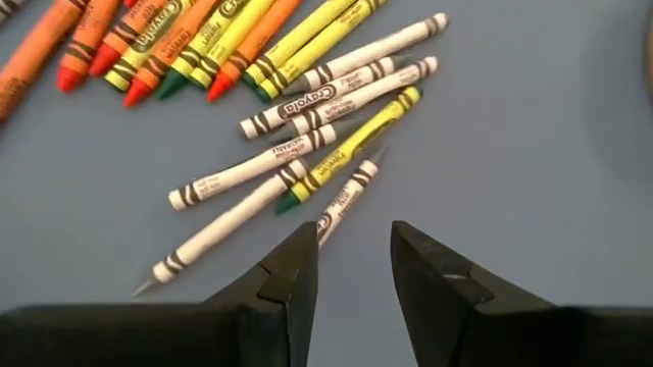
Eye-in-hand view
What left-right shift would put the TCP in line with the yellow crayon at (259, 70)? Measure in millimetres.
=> left: 40 mm
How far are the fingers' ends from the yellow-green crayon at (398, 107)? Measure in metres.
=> roughly 0.074 m
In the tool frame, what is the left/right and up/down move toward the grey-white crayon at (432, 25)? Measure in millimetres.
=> right: 40 mm, then up: 70 mm
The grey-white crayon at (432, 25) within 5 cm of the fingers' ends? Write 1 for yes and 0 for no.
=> 0
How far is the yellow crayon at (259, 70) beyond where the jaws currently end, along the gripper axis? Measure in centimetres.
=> roughly 5.6 cm
